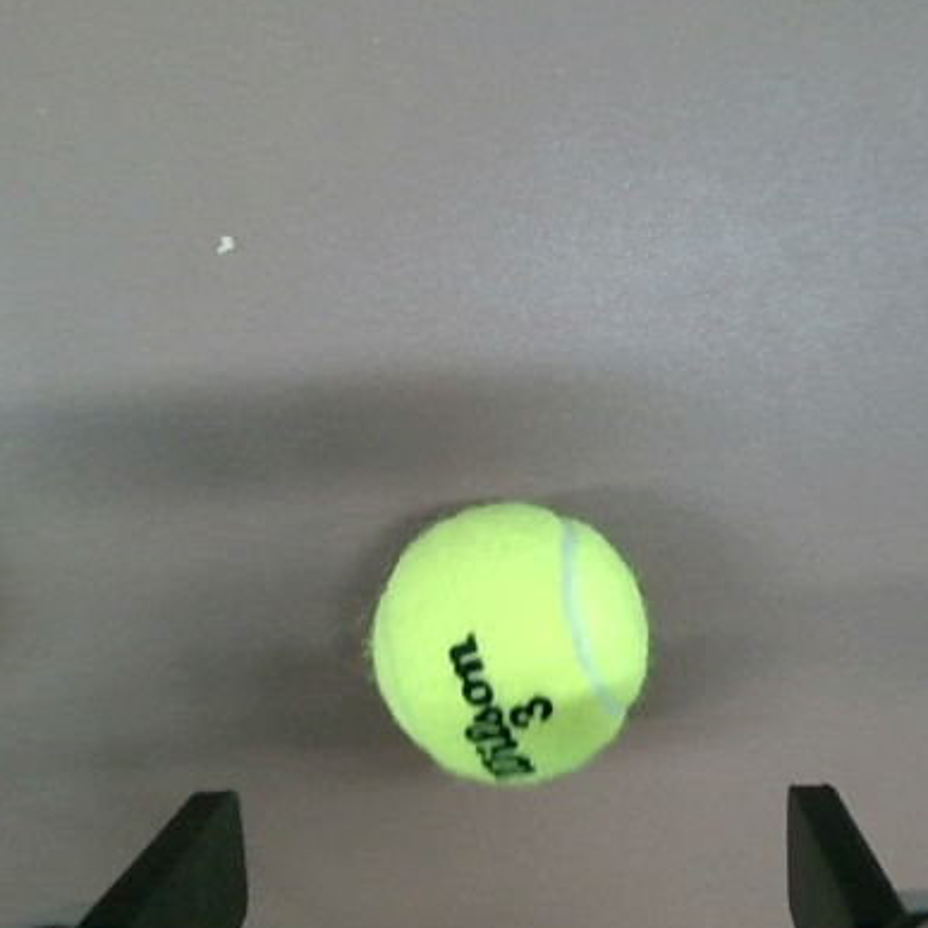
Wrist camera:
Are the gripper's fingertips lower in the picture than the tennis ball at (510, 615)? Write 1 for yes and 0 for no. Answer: 1.
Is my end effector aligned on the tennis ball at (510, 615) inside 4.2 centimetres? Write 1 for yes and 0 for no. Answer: 1
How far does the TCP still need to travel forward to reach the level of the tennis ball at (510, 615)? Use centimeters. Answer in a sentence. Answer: Only counting the approach direction, the tennis ball at (510, 615) is forward of the fingertip plane by 4.5 centimetres.
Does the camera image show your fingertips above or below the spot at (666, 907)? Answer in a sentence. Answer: The fingertips appear above the spot at (666, 907) in the camera image.
